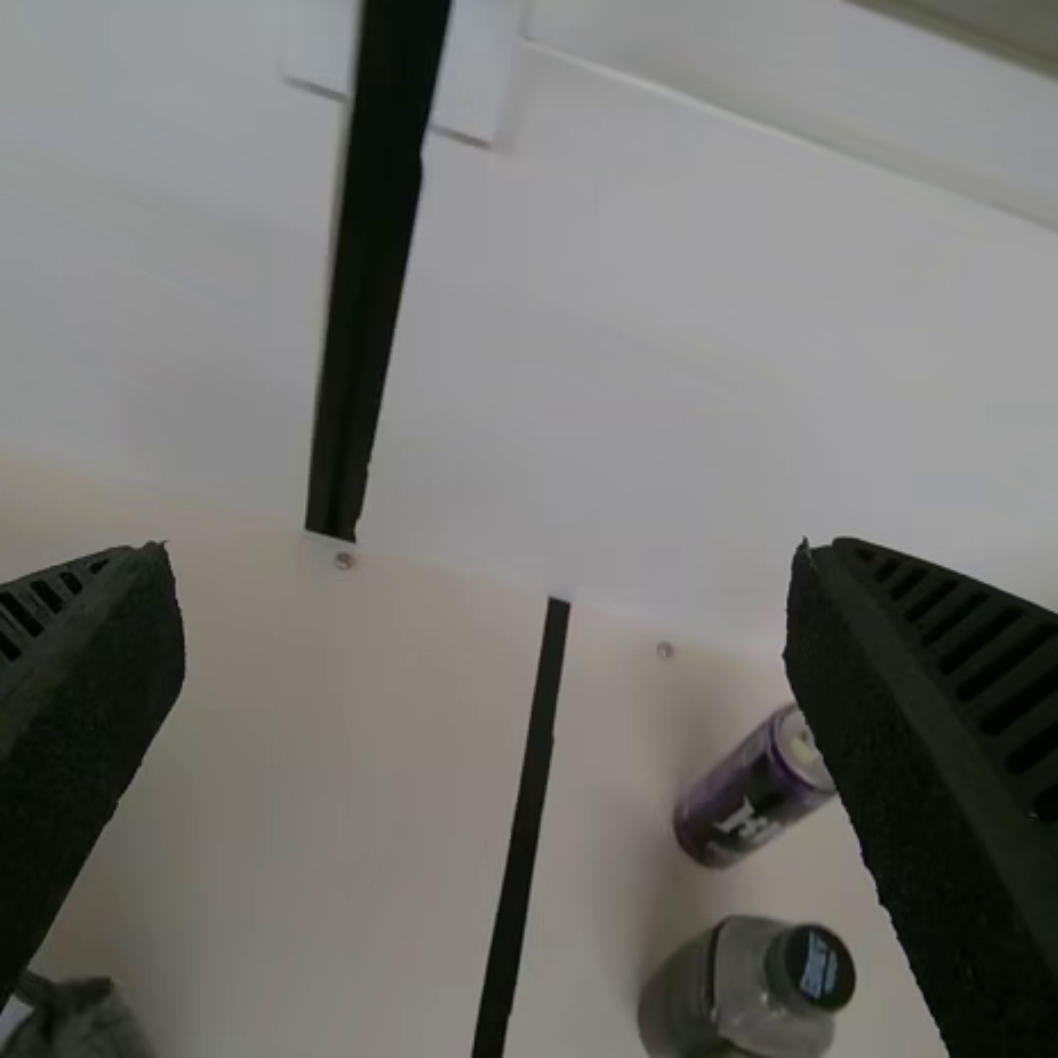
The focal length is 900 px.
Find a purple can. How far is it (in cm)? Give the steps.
Pixel: (749, 790)
Endpoints: (726, 756), (776, 832)
Span in pixels = √((776 − 726)² + (832 − 756)²) = 91 px
Real span ≈ 5.3 cm
Depth = focal length × real span ÷ span in pixels = 900 × 5.3 ÷ 91 = 52.4 cm
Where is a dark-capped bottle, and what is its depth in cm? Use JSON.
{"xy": [744, 990], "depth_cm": 43.9}
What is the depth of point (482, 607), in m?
0.68
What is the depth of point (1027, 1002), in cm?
6.0
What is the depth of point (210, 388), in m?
0.58
